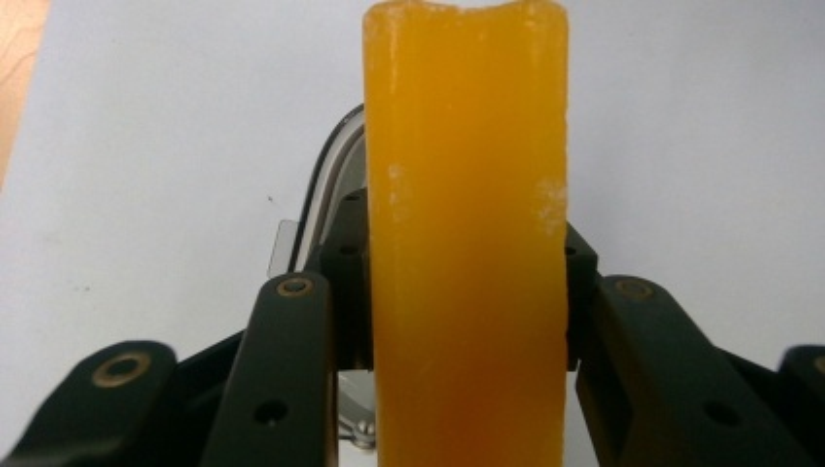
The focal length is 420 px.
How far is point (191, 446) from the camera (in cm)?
6.3
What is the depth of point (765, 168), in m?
0.192
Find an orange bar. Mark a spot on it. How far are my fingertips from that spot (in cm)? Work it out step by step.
Where the fingertips would meet: pixel (450, 241), depth: about 11.2 cm
Orange bar: pixel (466, 67), depth: about 6.9 cm
Ahead = object depth - fingertip depth = 6.9 - 11.2 = -4.3 cm
Right of the fingertips: about -0.1 cm
Down from the fingertips: about -2.9 cm
Straight-line distance = sqrt(ahead^2 + right^2 + down^2) = sqrt((-4.3)^2 + (-0.1)^2 + (-2.9)^2) = 5.2 cm
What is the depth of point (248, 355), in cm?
6.0
